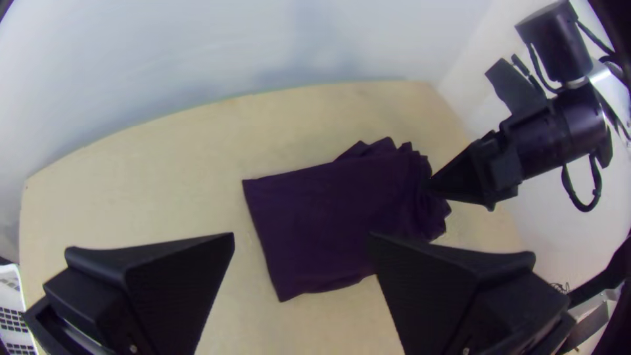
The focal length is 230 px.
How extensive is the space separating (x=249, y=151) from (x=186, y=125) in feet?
0.439

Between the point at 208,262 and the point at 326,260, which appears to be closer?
the point at 208,262

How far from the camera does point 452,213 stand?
37.6cm

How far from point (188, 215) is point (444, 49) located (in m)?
0.890

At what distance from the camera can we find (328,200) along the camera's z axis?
13.19 inches

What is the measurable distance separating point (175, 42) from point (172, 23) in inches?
1.46

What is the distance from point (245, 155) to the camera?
0.359 metres

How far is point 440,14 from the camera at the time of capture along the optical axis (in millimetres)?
420

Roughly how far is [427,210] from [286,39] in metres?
0.412

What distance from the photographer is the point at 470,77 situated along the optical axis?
82.7 centimetres

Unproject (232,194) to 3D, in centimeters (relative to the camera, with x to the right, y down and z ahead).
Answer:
(-9.9, 1.8, 32.6)

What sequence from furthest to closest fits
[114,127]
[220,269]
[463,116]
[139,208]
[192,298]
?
1. [463,116]
2. [114,127]
3. [139,208]
4. [220,269]
5. [192,298]

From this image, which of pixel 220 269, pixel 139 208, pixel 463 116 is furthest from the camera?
pixel 463 116

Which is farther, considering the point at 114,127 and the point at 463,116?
the point at 463,116

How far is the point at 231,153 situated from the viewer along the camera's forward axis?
1.171ft

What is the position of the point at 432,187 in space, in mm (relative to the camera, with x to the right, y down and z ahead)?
(120, 5, 180)

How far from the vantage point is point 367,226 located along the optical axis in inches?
12.90

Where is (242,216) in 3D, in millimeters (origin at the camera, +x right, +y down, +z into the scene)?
(-81, 49, 313)

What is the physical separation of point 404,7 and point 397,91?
22.9cm

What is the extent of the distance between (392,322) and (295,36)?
0.533 metres

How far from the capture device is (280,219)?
1.029 ft

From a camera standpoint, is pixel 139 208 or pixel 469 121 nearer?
pixel 139 208

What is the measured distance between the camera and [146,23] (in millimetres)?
225
